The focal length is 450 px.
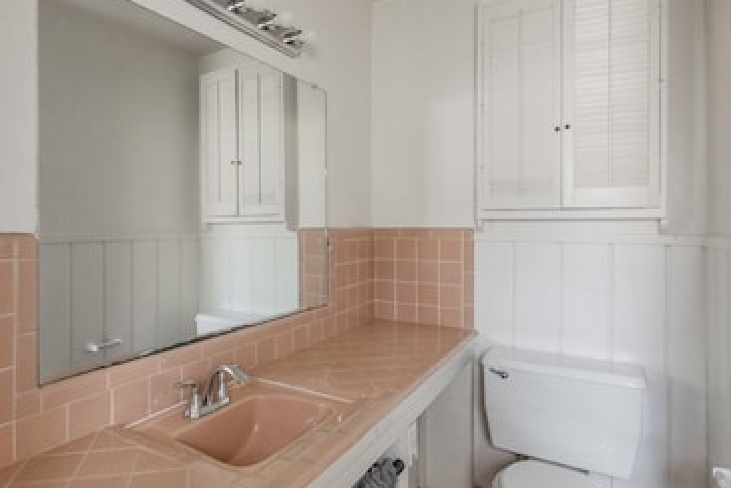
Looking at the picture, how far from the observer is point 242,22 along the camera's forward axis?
1.39 m

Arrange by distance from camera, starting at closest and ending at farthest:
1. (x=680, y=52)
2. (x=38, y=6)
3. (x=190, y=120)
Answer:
1. (x=38, y=6)
2. (x=190, y=120)
3. (x=680, y=52)

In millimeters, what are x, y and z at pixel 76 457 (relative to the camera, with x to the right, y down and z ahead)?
(-593, 431, 868)

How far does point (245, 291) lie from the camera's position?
153 centimetres

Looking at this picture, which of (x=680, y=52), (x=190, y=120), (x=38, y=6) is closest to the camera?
(x=38, y=6)

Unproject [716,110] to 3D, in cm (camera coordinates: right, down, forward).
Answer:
(114, -45, 165)

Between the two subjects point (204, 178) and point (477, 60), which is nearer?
point (204, 178)

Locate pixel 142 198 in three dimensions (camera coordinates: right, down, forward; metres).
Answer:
(-0.62, -0.13, 1.17)

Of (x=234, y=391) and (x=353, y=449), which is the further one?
(x=234, y=391)

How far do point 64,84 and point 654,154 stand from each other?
198cm

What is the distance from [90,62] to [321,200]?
108cm

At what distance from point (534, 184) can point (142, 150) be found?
5.16ft

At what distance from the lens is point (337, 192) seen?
80.9 inches

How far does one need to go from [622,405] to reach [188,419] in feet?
4.95

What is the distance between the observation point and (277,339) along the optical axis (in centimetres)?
163

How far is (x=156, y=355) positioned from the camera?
114cm

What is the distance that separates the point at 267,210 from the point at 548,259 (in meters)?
1.22

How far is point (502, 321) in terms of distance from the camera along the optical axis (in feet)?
7.01

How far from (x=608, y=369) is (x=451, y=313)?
2.09 ft

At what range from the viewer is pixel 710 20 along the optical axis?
173cm

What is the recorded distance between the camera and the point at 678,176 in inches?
73.3

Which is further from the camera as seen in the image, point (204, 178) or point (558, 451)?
point (558, 451)

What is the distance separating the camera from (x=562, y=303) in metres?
2.03
